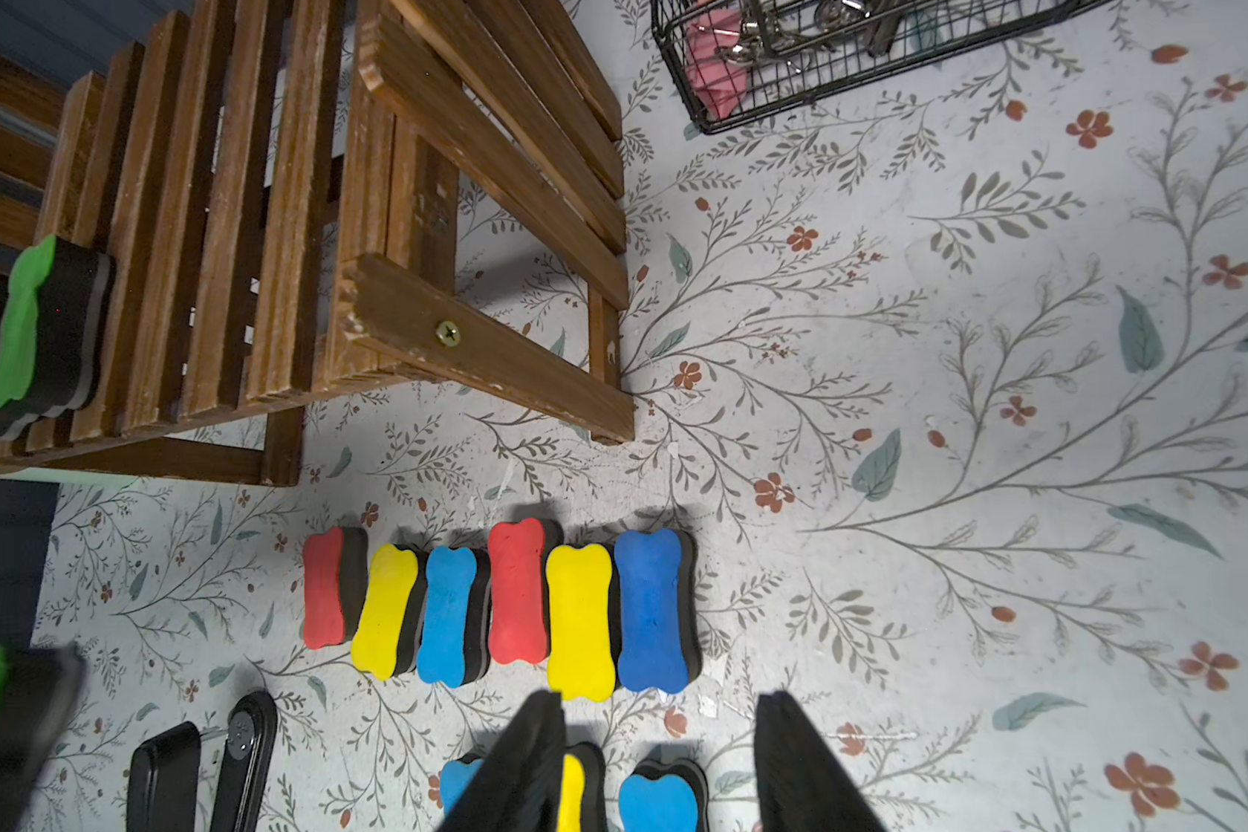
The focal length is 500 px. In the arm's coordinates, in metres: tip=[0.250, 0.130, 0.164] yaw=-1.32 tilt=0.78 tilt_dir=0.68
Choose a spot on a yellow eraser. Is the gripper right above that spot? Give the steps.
Yellow eraser: at (579, 568)
Spot straight below the gripper: (793, 624)
Gap right in the picture ≈ -0.106 m
Gap up in the picture ≈ 0.023 m
Picture right, in the arm's axes = (cos(yaw), sin(yaw)) = (cos(-1.32), sin(-1.32)) = (0.248, -0.969)
Picture up, in the arm's axes = (-sin(yaw), cos(yaw)) = (0.969, 0.248)
Move = gap right × picture right + gap up × picture up = -0.106 × (0.248, -0.969) + 0.023 × (0.969, 0.248) = (-0.004, 0.108) m
Goal = tip + move = (0.250, 0.130) + (-0.004, 0.108) = (0.246, 0.238) m
Distance to move = √((-0.004)² + 0.108²) = 0.108 m
Lined up (within 0.02 m)? 0.108 ≥ 0.02, so no
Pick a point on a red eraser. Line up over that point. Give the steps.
Red eraser: at (519, 544)
Spot straight below the gripper: (793, 624)
Gap right in the picture ≈ -0.144 m
Gap up in the picture ≈ 0.035 m
Picture right, in the arm's axes = (cos(yaw), sin(yaw)) = (cos(-1.32), sin(-1.32)) = (0.248, -0.969)
Picture up, in the arm's axes = (-sin(yaw), cos(yaw)) = (0.969, 0.248)
Move = gap right × picture right + gap up × picture up = -0.144 × (0.248, -0.969) + 0.035 × (0.969, 0.248) = (-0.002, 0.148) m
Goal = tip + move = (0.250, 0.130) + (-0.002, 0.148) = (0.248, 0.278) m
Distance to move = √((-0.002)² + 0.148²) = 0.148 m
Lined up before the move (within 0.02 m)? 0.148 ≥ 0.02, so no
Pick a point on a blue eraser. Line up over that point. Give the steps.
Blue eraser: at (658, 661)
Spot straight below the gripper: (793, 624)
Gap right in the picture ≈ -0.060 m
Gap up in the picture ≈ -0.016 m
Picture right, in the arm's axes = (cos(yaw), sin(yaw)) = (cos(-1.32), sin(-1.32)) = (0.248, -0.969)
Picture up, in the arm's axes = (-sin(yaw), cos(yaw)) = (0.969, 0.248)
Move = gap right × picture right + gap up × picture up = -0.060 × (0.248, -0.969) + (-0.016) × (0.969, 0.248) = (-0.030, 0.054) m
Goal = tip + move = (0.250, 0.130) + (-0.030, 0.054) = (0.220, 0.184) m
Distance to move = √((-0.030)² + 0.054²) = 0.062 m
Lined up before the move (within 0.02 m)? 0.062 ≥ 0.02, so no
